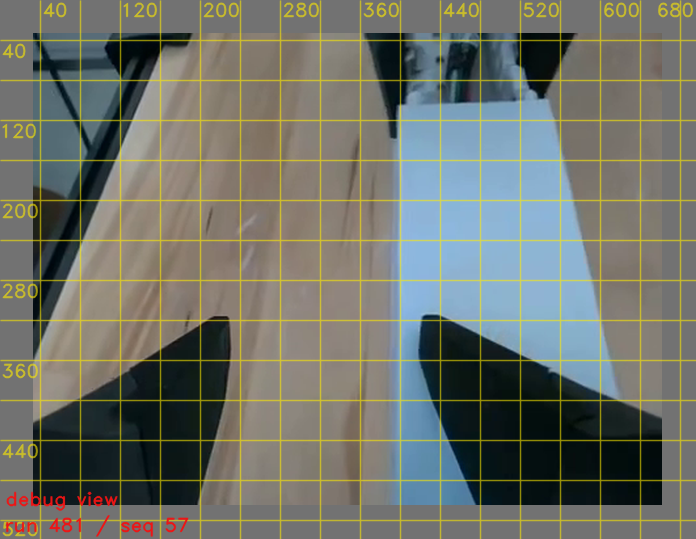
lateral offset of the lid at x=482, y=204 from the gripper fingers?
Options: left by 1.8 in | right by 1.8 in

right by 1.8 in

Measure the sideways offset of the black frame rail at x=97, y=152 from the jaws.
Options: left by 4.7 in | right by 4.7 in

left by 4.7 in

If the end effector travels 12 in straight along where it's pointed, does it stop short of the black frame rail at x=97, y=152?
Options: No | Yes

No

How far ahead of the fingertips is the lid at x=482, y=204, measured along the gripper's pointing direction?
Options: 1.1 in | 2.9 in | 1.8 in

1.1 in

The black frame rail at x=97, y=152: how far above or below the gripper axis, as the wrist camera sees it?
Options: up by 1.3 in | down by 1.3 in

up by 1.3 in

